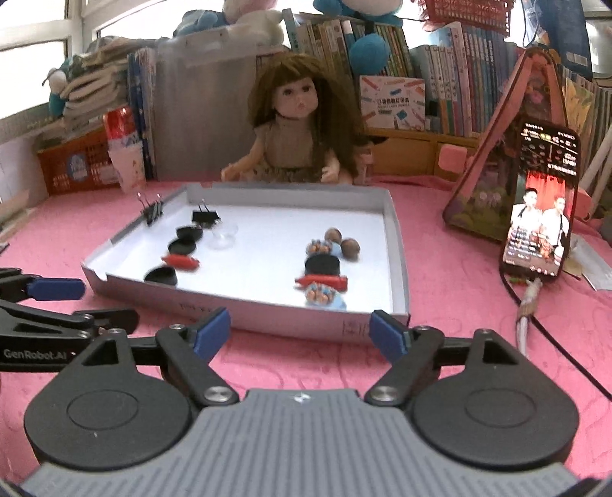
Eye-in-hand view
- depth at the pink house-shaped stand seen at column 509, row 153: 25 cm
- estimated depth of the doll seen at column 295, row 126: 41 cm
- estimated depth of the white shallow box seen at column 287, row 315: 19 cm
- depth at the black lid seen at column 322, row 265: 26 cm
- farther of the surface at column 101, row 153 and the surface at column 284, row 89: the surface at column 101, row 153
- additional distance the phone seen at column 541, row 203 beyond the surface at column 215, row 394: 16 cm
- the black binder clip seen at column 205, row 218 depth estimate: 35 cm
